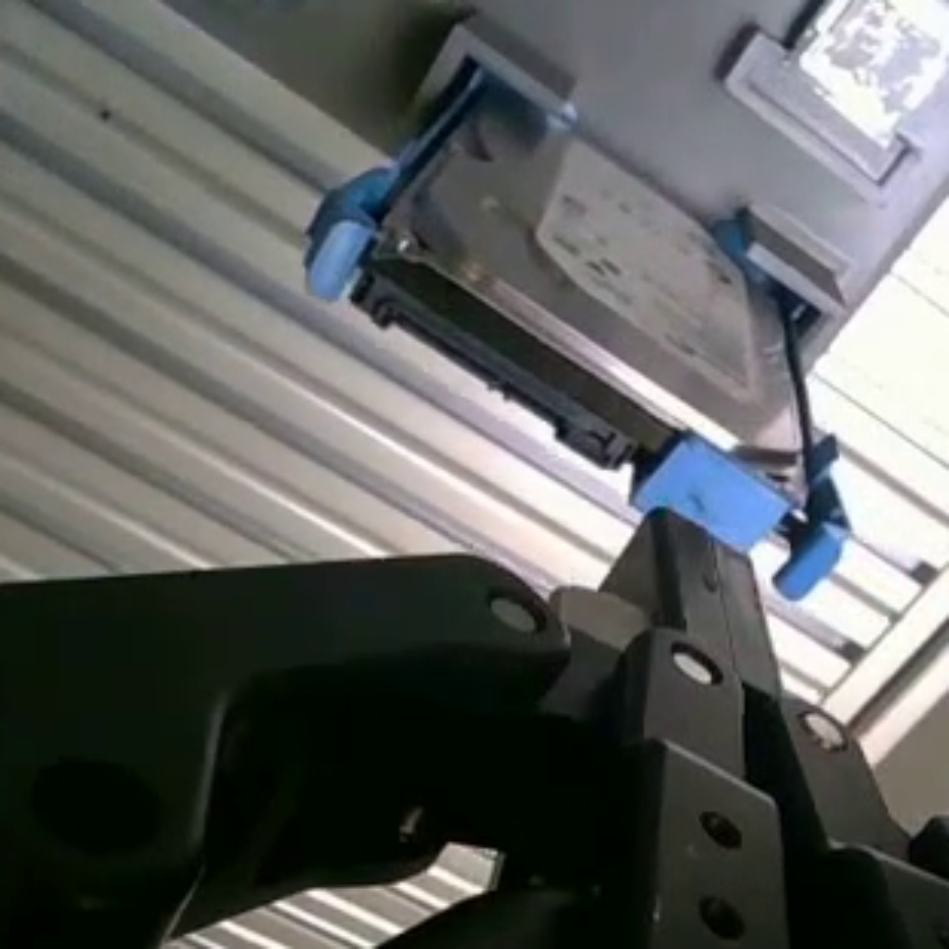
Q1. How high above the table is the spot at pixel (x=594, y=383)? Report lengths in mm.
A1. Approx. 152 mm

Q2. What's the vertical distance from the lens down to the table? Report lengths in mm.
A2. Approx. 371 mm

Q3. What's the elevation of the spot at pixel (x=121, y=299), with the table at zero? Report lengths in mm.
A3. Approx. 0 mm

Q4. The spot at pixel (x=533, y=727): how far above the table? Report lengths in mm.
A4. Approx. 283 mm

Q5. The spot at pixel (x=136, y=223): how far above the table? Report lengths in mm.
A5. Approx. 0 mm

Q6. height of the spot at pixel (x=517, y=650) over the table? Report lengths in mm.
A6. Approx. 283 mm

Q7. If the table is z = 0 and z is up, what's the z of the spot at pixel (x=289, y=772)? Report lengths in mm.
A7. Approx. 297 mm

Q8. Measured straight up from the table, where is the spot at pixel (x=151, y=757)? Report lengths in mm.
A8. Approx. 312 mm

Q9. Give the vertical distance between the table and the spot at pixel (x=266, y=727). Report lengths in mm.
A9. Approx. 299 mm

